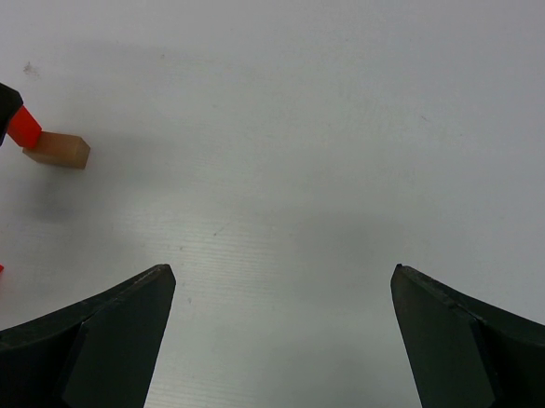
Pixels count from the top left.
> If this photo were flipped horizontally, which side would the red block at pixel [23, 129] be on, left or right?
right
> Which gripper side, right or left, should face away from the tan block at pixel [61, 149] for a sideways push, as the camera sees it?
right
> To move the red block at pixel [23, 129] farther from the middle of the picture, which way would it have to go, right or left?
left
